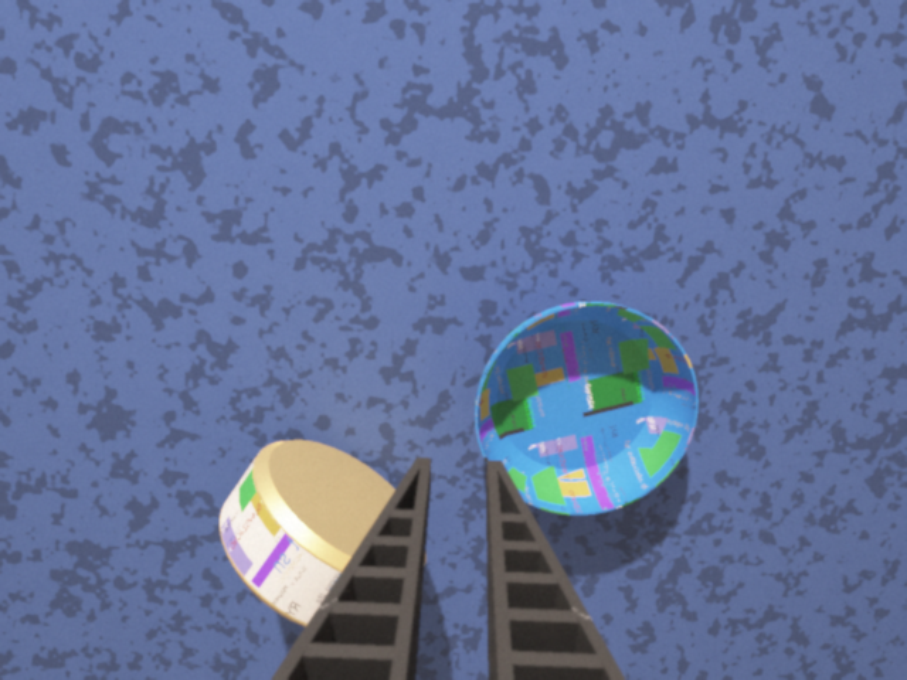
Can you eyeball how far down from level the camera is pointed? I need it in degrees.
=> About 75 deg.
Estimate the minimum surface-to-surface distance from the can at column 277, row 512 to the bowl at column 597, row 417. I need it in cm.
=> About 4.1 cm.
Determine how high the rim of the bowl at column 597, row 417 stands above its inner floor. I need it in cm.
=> About 2.2 cm.
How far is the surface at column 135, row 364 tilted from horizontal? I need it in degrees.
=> About 0 deg.
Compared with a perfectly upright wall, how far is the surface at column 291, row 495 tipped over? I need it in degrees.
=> About 0 deg.
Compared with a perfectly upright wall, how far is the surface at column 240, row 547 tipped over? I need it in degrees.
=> About 45 deg.
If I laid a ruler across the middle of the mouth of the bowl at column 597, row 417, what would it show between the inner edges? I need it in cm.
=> About 9.9 cm.
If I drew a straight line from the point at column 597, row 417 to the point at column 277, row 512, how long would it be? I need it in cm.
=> About 15.5 cm.
